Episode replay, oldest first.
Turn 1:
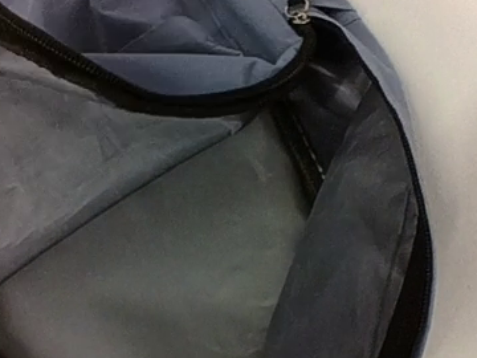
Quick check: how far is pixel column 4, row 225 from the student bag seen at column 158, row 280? around 106 mm
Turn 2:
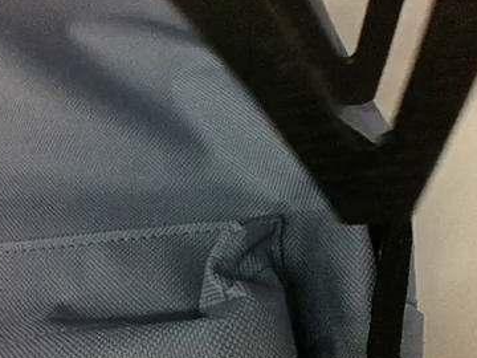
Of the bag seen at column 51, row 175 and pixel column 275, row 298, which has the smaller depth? pixel column 275, row 298
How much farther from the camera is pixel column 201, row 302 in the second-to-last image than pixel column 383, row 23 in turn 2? 74 mm
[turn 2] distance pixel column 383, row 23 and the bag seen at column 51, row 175 around 122 mm
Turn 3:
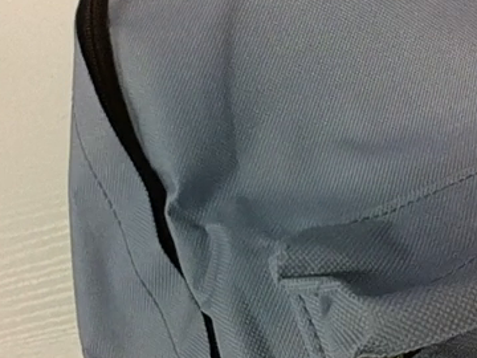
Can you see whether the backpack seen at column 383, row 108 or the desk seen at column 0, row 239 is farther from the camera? the desk
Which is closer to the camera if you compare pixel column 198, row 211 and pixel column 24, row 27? pixel column 198, row 211
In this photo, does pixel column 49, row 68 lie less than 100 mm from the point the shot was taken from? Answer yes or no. no
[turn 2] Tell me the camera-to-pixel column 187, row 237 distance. around 146 mm
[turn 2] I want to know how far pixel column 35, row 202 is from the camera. around 149 mm
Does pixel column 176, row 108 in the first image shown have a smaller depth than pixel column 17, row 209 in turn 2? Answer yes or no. no
